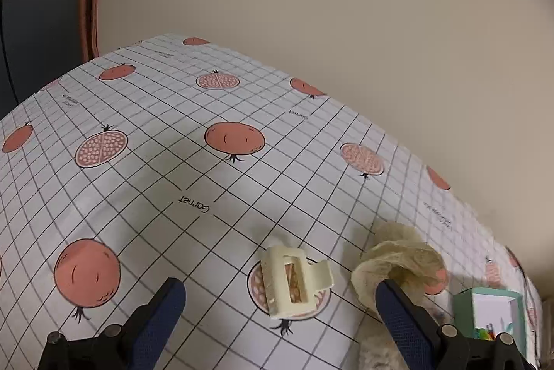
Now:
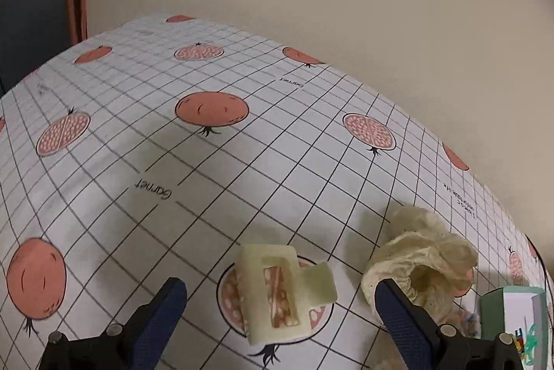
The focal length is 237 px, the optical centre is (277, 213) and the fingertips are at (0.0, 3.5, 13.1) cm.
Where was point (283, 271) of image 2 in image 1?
[295, 267]
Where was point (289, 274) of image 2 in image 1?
[300, 269]
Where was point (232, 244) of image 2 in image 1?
[258, 247]
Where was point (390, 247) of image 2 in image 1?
[373, 252]
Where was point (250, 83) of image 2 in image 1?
[264, 114]
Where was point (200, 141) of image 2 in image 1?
[228, 166]
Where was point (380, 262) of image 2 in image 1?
[364, 263]
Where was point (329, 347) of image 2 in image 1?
[328, 324]
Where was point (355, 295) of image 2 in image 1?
[346, 287]
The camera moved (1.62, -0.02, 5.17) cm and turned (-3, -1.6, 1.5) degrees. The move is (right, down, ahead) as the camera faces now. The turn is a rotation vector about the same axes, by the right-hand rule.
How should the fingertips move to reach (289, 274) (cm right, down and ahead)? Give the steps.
Same point in image 1: (300, 269)
Lens distortion: small
With the camera's turn undone = (300, 269) rotated by (3, 1.6, -1.5) degrees = (308, 256)
Parallax in x = 308 - 289 = 19 px
Pixels from centre = 308 - 277 = 31 px
Depth = (focal length * move right - pixels from centre * move ahead) / parallax = (237 * 1.62 - 31 * 5.17) / 19 = (383.94 - 160.27) / 19 = 223.67 / 19 = 11.8 cm
Right of the camera = (x - centre x) * depth / focal length = (289 - 277) * 11.8 / 237 = 0.6 cm
Down from the camera = (y - centre y) * depth / focal length = (274 - 213) * 11.8 / 237 = 3.0 cm
From the fingertips = (right, down, depth) - fingertips = (0.6, 3.0, 11.8) - (0.0, 3.5, 13.1) = (0.6, -0.5, -1.3) cm
Between the fingers? yes
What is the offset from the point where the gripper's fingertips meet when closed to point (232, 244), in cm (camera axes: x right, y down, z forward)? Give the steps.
Same point in image 1: (258, 247)
Lens distortion: small
With the camera's turn undone = (258, 247) rotated by (3, 1.6, -1.5) degrees = (265, 235)
Parallax in x = 265 - 232 = 33 px
Pixels from centre = 265 - 277 = -12 px
Depth = (focal length * move right - pixels from centre * move ahead) / parallax = (237 * 1.62 - (-12) * 5.17) / 33 = (383.94 - (-62.04)) / 33 = 445.98 / 33 = 13.5 cm
Right of the camera = (x - centre x) * depth / focal length = (232 - 277) * 13.5 / 237 = -2.6 cm
Down from the camera = (y - centre y) * depth / focal length = (244 - 213) * 13.5 / 237 = 1.8 cm
From the fingertips = (right, down, depth) - fingertips = (-2.6, 1.8, 13.5) - (0.0, 3.5, 13.1) = (-2.6, -1.7, 0.4) cm
Between the fingers? maybe
